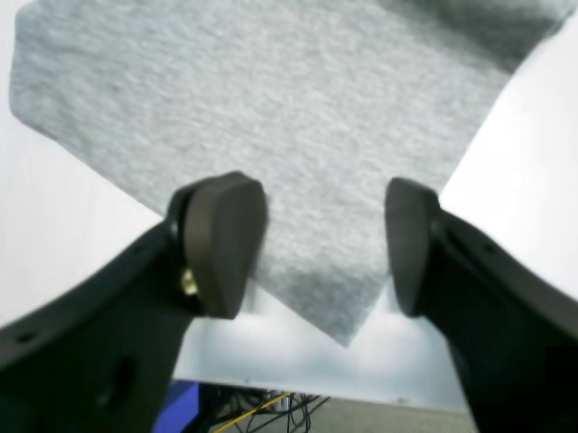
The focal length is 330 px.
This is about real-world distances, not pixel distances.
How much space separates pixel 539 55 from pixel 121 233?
0.172 metres

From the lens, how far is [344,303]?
0.123 meters

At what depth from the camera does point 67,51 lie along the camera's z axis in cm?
14.9

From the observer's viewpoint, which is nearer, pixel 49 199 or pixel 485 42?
pixel 485 42

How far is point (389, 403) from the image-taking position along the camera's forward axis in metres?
0.121

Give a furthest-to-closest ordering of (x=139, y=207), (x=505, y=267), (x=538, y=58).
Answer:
(x=139, y=207)
(x=538, y=58)
(x=505, y=267)

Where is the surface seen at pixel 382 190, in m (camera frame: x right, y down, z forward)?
(0.034, -0.009, 0.118)

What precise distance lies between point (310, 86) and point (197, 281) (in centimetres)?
8.2

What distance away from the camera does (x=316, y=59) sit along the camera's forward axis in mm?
123

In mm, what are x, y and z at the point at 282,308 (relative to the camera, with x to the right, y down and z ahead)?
(-2, 36, 129)

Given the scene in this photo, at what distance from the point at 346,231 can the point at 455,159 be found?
1.82 inches

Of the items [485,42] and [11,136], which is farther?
[11,136]

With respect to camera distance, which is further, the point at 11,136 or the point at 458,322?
the point at 11,136

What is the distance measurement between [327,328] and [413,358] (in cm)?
3.3

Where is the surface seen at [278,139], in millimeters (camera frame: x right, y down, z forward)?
(-4, -30, 127)

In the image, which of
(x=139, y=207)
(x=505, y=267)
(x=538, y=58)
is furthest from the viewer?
(x=139, y=207)

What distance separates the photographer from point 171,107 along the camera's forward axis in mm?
138

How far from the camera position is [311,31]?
0.404 ft

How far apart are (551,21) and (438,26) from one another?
1.37 inches

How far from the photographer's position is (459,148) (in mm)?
112

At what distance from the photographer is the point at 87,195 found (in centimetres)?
14.9

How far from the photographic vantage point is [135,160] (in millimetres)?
143
